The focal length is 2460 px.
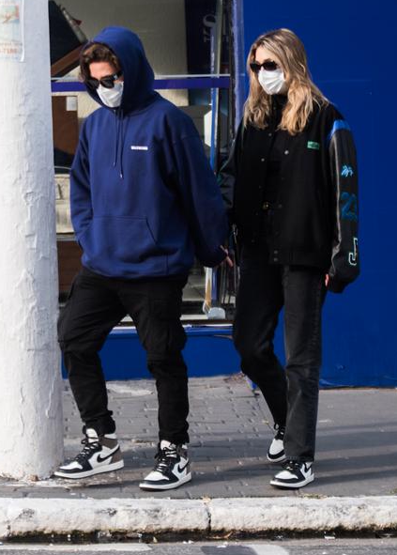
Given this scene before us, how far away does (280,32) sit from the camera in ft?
35.2

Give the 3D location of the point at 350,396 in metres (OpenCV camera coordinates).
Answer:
(0.95, 0.75, 15.36)

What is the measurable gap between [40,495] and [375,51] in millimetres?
5694

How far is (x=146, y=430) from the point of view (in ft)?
43.6

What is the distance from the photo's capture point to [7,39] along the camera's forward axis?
10.6 meters

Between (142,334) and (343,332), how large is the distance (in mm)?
5011

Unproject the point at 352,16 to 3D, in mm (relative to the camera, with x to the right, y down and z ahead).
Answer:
(955, -1619, 15245)

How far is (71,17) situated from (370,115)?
2.16m

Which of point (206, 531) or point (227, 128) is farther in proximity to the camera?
point (227, 128)

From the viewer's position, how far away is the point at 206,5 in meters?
16.1

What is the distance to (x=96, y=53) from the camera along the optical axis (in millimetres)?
10434

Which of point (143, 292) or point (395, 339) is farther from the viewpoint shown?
point (395, 339)

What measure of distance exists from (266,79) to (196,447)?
242 cm

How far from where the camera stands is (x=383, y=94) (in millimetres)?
15352

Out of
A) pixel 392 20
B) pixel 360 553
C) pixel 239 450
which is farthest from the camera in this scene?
pixel 392 20

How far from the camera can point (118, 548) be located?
945 cm

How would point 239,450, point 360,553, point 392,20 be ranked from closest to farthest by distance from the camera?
point 360,553 < point 239,450 < point 392,20

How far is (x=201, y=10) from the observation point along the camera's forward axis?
16.2m

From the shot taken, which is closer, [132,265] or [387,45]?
[132,265]

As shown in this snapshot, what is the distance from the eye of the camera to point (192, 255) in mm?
10726

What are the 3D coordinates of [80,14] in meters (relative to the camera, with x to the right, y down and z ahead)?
(-0.78, -1.72, 16.11)

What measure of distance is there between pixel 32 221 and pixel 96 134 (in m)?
0.48

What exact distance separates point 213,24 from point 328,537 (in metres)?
6.80
